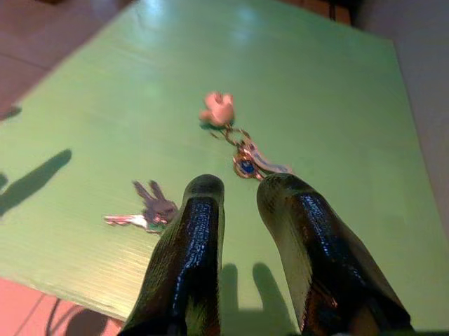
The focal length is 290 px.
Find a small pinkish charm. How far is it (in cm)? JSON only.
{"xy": [219, 115], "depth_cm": 30.3}
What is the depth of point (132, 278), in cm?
21.2
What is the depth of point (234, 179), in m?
0.28
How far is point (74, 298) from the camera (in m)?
0.20
